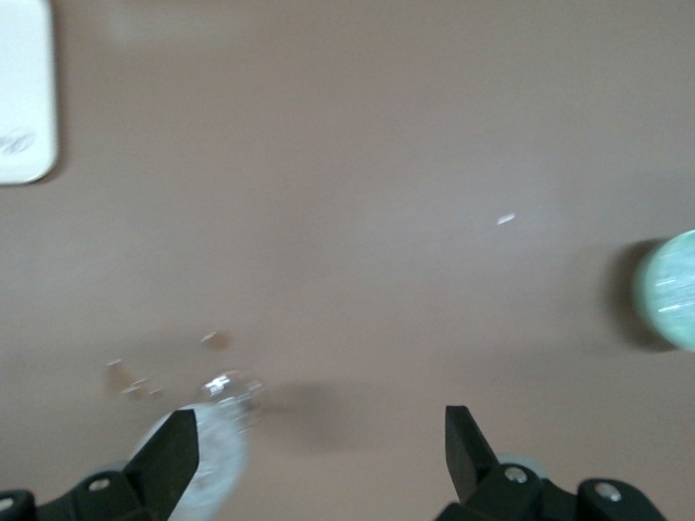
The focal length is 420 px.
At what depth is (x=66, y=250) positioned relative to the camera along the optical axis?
46.7cm

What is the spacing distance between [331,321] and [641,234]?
1.268 ft

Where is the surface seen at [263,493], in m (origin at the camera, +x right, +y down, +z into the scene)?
(-0.097, 0.260, 0.469)

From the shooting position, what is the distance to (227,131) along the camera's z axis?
48.1 centimetres

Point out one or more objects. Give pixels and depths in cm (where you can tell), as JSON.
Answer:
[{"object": "glass", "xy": [206, 449]}, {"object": "green bowl", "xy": [672, 290], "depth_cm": 47.6}]

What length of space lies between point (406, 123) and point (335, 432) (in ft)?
1.205

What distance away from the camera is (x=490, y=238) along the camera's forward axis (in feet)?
1.620

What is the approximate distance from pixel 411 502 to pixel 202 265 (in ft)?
1.181

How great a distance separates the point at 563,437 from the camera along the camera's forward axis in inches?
19.29

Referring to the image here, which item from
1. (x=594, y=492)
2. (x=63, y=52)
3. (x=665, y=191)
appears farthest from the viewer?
(x=665, y=191)

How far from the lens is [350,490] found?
0.475 meters

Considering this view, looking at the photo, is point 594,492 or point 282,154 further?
point 282,154

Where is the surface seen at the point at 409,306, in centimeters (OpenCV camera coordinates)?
(6.9, 5.1, 48.6)

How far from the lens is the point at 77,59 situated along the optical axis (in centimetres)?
47.5

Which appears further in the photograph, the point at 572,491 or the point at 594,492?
the point at 572,491

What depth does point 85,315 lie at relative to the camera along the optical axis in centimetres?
46.5

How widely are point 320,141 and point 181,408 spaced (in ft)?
1.118

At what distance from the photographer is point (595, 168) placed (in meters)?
0.504
